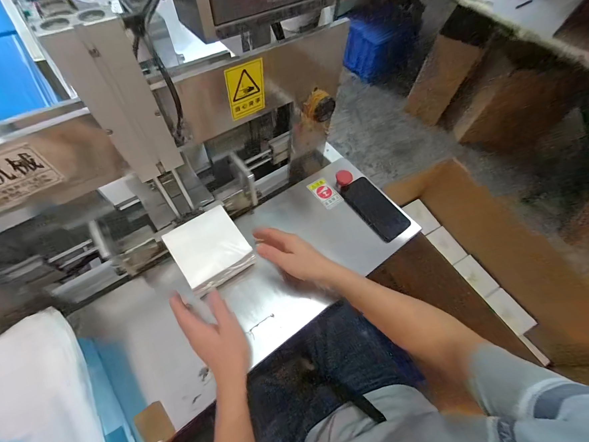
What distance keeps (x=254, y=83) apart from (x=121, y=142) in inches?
7.72

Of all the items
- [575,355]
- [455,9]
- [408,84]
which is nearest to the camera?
[575,355]

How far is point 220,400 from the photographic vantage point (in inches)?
13.81

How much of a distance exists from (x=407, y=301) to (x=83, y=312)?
0.591 metres

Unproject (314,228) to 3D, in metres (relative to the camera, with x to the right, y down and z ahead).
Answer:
(0.064, 0.025, 0.838)

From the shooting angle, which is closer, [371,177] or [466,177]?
[466,177]

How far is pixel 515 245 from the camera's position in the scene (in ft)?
2.207

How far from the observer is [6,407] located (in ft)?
1.103

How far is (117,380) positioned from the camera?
1.398 ft

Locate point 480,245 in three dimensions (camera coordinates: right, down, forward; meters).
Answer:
(0.550, 0.073, 0.776)

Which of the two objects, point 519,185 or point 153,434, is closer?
point 153,434

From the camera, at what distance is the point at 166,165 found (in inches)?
14.27

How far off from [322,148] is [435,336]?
46.8cm

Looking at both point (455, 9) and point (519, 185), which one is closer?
point (519, 185)

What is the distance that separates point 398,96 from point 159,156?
1.782 metres

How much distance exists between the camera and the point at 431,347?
0.410m

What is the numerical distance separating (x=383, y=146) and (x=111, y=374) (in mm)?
1677

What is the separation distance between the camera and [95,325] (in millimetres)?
511

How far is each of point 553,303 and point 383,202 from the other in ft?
1.745

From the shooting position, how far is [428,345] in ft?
1.351

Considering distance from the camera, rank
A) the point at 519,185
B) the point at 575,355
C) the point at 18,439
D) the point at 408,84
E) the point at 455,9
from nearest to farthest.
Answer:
the point at 18,439
the point at 519,185
the point at 575,355
the point at 455,9
the point at 408,84

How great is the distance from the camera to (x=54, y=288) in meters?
0.476

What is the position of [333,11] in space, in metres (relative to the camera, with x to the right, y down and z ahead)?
(0.290, -1.540, 1.929)
